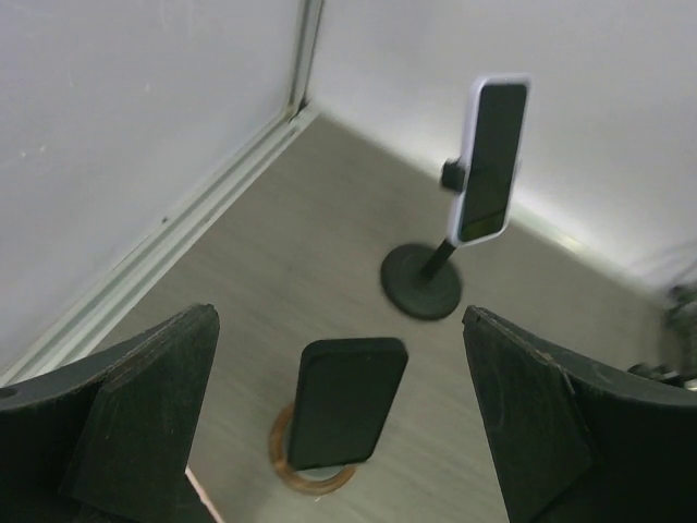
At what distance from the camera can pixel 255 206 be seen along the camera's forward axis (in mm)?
562

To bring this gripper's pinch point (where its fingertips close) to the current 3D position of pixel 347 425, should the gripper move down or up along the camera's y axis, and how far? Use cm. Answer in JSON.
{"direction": "down", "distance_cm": 10.6}

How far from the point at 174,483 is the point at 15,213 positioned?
0.346 metres

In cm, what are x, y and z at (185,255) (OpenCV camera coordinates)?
(-19.3, -1.0, 50.1)

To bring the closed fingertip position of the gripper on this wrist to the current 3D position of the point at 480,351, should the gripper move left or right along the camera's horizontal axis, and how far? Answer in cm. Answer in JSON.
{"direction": "right", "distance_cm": 4.4}

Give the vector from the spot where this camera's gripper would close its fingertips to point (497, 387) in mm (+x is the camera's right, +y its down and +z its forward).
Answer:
(44, 16, -31)

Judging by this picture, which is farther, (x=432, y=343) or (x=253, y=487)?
(x=432, y=343)

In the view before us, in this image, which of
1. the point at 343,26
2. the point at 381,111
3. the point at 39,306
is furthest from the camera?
the point at 381,111

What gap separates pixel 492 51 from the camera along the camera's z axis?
554 mm

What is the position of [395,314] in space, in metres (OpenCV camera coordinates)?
(0.057, 0.062, 0.529)

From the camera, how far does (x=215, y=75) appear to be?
497 mm

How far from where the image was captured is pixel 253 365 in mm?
455

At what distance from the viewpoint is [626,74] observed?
0.505 m

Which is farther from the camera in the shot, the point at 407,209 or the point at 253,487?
the point at 407,209

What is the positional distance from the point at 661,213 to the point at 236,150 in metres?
0.624

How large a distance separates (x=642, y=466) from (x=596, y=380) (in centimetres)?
2.1

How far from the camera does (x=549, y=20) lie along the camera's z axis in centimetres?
50.1

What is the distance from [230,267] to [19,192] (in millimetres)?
217

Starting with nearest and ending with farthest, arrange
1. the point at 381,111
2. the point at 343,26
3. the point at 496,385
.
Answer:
the point at 496,385, the point at 343,26, the point at 381,111

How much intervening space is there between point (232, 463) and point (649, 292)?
65.3 cm

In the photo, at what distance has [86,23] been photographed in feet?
1.047

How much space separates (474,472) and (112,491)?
447 mm

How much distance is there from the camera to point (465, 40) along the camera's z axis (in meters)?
0.560

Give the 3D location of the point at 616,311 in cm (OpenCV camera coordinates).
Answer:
(39.2, 6.9, 62.1)

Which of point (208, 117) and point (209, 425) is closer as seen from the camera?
point (209, 425)

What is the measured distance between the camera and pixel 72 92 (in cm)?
33.8

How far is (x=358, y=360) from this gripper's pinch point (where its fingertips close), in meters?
0.140
